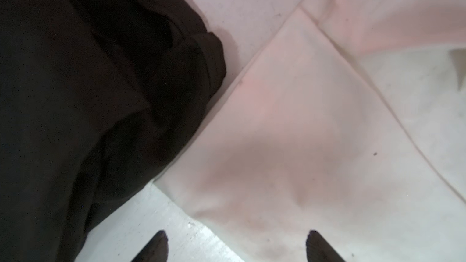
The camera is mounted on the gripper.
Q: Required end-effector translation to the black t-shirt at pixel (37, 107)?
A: Relative to the gripper's fingertips, the black t-shirt at pixel (37, 107) is positioned 2.1 inches to the left, 2.7 inches up and 0.3 inches back.
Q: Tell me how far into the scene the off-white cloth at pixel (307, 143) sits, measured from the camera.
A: Seen from the camera, the off-white cloth at pixel (307, 143) lies at a depth of 4.3 inches.
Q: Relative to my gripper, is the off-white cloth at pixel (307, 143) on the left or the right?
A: To line up with the off-white cloth at pixel (307, 143), the gripper must shift right.
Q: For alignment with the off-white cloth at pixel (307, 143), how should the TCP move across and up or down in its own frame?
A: The sideways and vertical offset from the gripper's axis to the off-white cloth at pixel (307, 143) is 1.6 inches to the right and 1.2 inches up.
